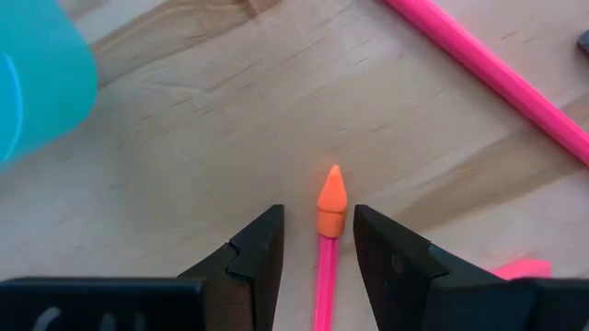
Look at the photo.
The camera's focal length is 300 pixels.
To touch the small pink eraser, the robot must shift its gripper 9.1 centimeters to the right, 3.0 centimeters down and 1.1 centimeters forward.
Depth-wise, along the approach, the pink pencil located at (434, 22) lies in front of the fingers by 0.8 centimeters.
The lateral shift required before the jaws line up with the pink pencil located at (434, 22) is 3.4 centimeters to the right.
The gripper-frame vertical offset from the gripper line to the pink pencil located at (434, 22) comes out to 6.7 centimeters up.
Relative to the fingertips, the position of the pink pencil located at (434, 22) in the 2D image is higher.
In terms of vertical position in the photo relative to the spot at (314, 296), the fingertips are further up.
